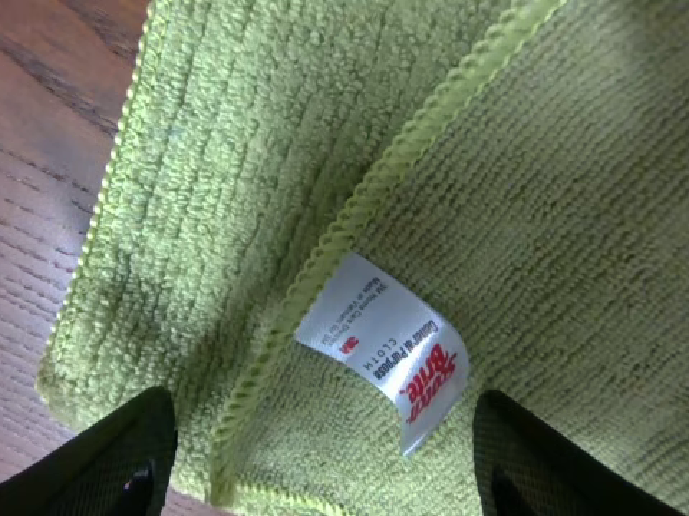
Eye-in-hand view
With respect to the fingers, the white label at (389,351) is located on the right.
The range from the camera to the white label at (389,351) is 9 cm.
